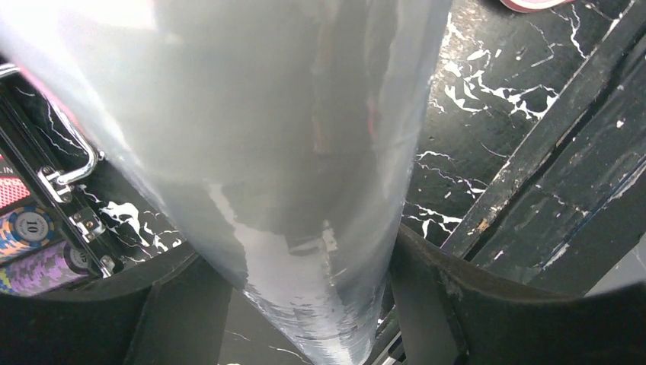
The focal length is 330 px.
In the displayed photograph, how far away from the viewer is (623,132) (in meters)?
0.28

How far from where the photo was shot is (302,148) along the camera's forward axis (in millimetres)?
60

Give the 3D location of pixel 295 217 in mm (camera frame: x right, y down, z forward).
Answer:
(-4, 7, 71)

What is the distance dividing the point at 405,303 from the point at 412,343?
1.3 centimetres

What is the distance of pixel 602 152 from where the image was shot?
285 mm

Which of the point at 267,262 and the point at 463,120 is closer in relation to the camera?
the point at 267,262

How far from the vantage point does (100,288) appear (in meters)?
0.07

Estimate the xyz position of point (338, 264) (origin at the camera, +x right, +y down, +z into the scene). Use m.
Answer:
(0.006, 0.021, 0.089)

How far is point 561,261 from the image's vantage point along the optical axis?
31.8cm

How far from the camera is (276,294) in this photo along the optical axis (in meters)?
0.10

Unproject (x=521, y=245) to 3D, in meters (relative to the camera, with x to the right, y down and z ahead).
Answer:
(0.200, 0.058, 0.319)

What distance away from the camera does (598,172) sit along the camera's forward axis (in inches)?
11.44

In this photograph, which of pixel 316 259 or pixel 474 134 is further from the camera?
pixel 474 134

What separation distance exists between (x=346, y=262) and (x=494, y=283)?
3.6cm

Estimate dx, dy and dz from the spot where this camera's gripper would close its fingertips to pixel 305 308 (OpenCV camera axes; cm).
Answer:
(-0.1, 2.2, -4.4)

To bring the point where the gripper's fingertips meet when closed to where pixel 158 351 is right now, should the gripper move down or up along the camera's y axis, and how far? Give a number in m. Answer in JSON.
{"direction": "down", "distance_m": 0.019}

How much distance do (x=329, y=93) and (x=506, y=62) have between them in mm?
269

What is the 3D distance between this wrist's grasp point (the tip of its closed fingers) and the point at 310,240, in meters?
0.07

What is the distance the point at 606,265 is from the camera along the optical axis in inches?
12.48

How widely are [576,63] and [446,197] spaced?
14.6cm

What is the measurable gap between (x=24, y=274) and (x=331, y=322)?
33.5 cm

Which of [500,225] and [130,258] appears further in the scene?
[130,258]

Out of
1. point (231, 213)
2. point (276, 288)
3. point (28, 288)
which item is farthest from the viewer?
point (28, 288)

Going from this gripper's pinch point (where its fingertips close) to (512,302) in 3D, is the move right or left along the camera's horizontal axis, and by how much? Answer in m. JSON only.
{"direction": "right", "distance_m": 0.036}

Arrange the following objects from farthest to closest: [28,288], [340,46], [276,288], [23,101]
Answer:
[28,288]
[23,101]
[276,288]
[340,46]

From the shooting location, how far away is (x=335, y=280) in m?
0.10

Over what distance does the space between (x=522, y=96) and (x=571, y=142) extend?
0.07 m
